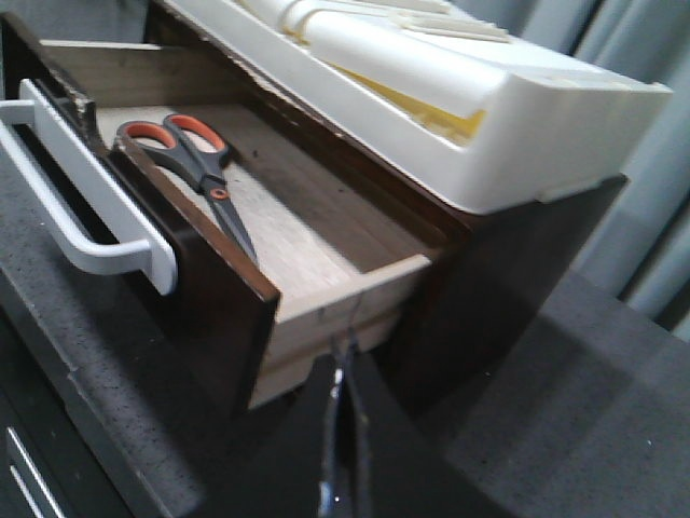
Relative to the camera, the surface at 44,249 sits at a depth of 18.3 in.
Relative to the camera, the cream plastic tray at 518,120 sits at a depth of 10.0 in.
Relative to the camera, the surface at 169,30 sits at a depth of 16.5 in.
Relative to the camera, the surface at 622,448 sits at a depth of 19.3 in.
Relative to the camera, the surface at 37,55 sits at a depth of 12.2 in.
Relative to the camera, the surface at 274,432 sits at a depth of 3.2 in.
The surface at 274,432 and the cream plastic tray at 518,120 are 8.4 in apart.
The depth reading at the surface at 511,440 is 17.8 in.
